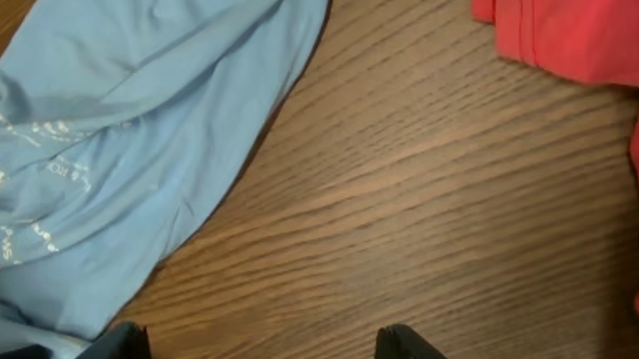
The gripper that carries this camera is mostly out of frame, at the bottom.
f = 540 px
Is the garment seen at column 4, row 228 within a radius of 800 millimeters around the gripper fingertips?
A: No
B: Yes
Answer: B: Yes
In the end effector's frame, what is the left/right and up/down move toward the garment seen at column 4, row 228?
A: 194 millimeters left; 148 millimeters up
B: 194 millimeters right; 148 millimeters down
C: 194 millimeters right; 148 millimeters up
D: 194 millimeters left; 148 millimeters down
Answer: D: 194 millimeters left; 148 millimeters down
